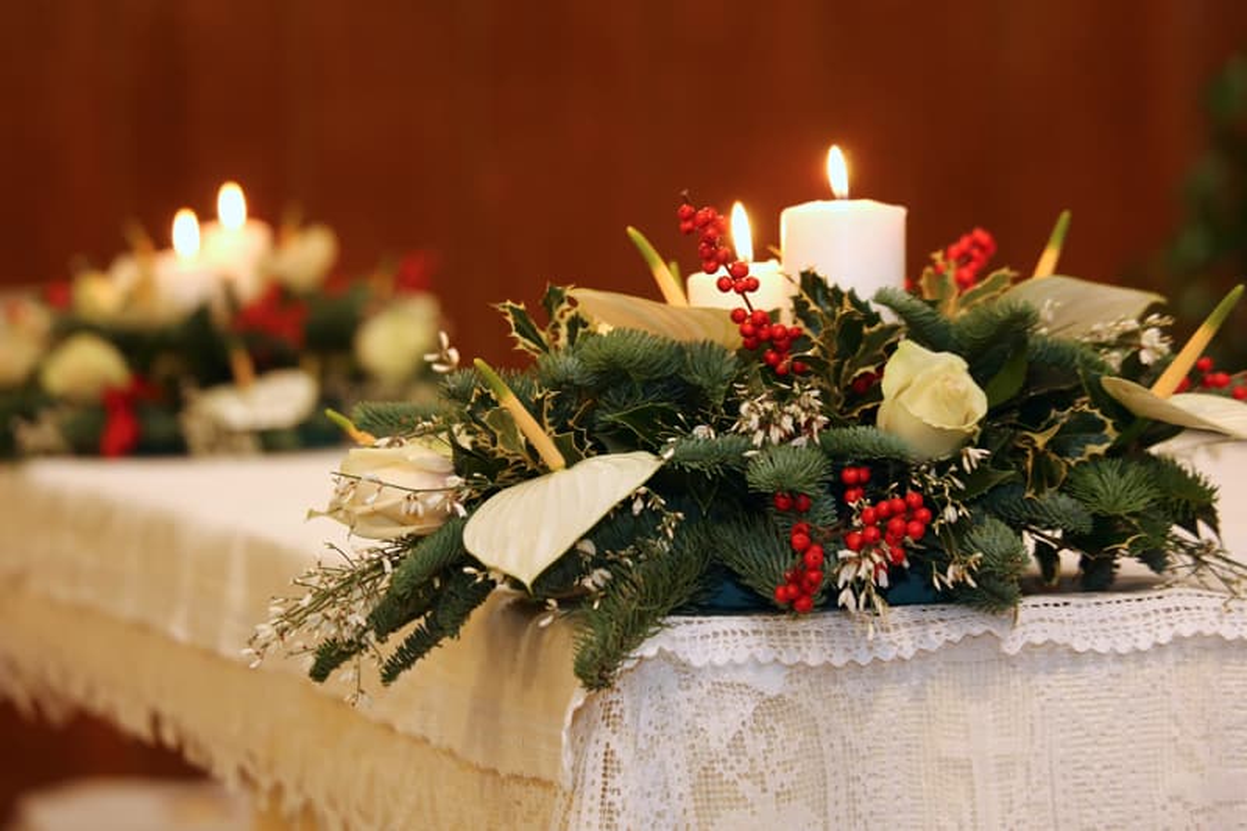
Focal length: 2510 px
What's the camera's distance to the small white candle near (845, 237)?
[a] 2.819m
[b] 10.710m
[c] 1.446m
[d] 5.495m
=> [c]
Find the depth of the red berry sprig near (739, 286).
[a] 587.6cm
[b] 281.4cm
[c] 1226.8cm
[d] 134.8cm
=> [d]
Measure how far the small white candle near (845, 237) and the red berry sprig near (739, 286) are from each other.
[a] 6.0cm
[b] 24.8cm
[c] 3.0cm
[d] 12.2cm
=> [d]
